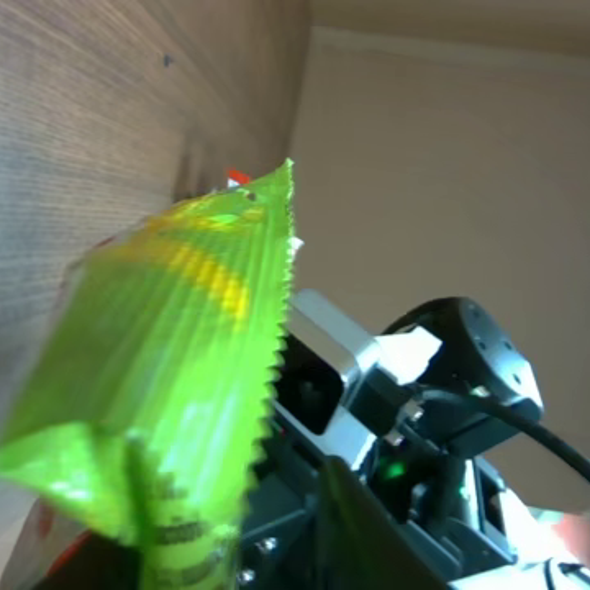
Q: In which lateral direction, left or right, does the green packet at [135, 431] sit relative to the gripper?
A. left B. right
A: A
Q: In the picture from the camera on the wrist, what's the up/down difference between the green packet at [135, 431] and the gripper's direction line?
A. down 2.9 cm B. up 2.9 cm
A: B
